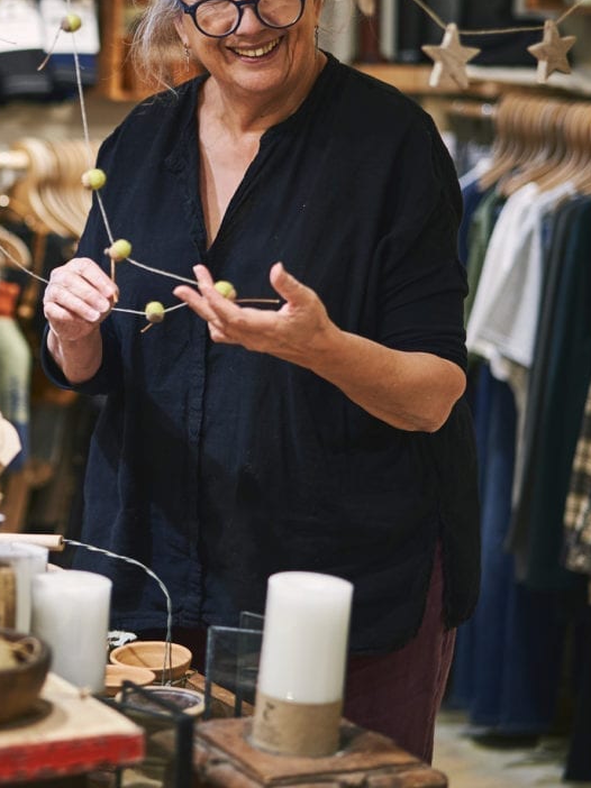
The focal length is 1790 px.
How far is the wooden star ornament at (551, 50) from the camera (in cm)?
207.0
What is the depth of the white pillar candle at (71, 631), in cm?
163.2
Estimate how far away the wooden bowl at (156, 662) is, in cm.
181.8
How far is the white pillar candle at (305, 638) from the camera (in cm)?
151.8
